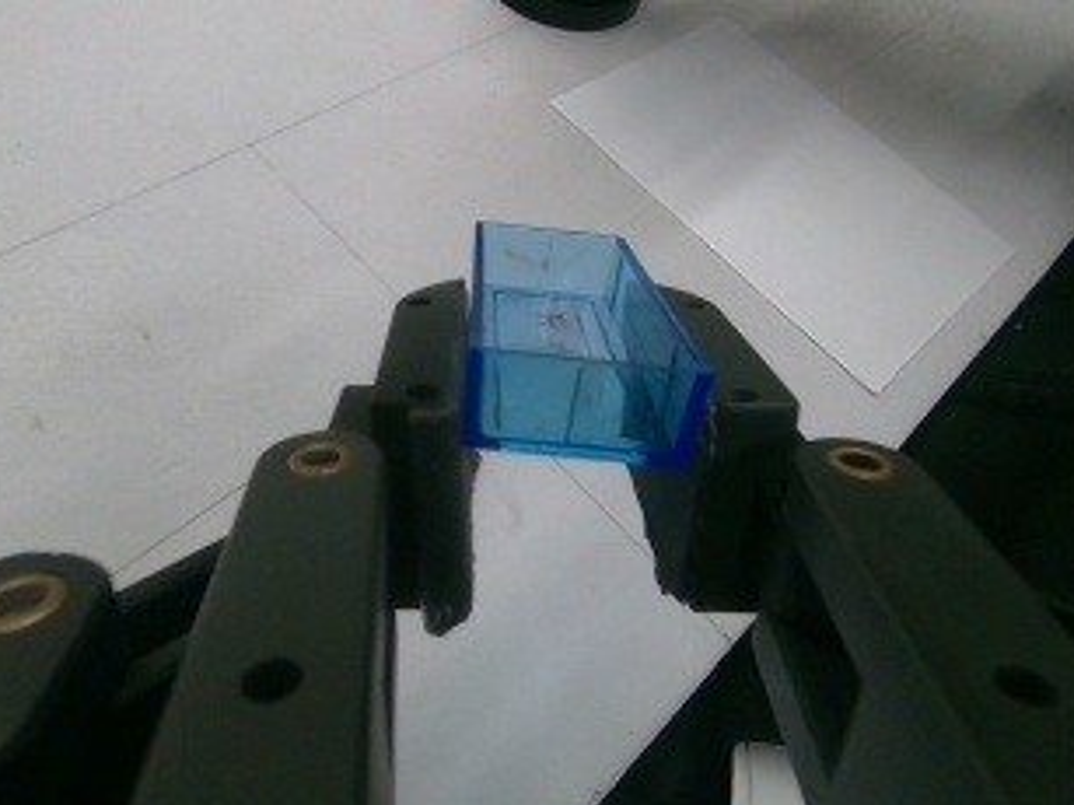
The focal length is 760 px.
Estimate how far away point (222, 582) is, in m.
0.062
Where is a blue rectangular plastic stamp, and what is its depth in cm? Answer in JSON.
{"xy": [634, 386], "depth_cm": 9.2}
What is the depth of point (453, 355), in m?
0.094
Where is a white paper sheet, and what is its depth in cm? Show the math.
Location: (823, 218)
Endpoints: (648, 56), (942, 320)
Size in the image = √((942 - 648)² + (320 - 56)²) = 395 px
True size ≈ 14.5 cm
Distance from the camera = focal length × true size / size in the image = 760 × 14.5 / 395 = 27.9 cm
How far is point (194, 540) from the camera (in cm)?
17.3
